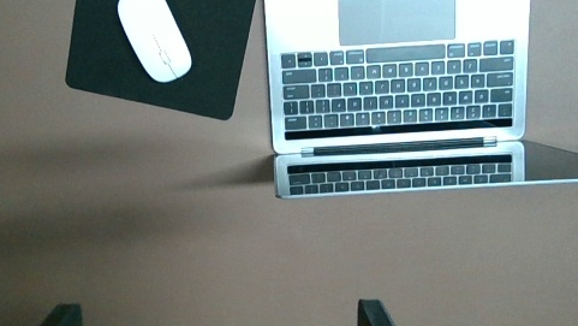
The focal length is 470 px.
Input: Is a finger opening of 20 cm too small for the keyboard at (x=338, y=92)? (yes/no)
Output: no
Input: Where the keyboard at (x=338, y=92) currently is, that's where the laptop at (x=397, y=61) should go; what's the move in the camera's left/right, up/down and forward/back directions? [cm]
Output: left by 6.8 cm / down by 3.5 cm / forward by 0.7 cm
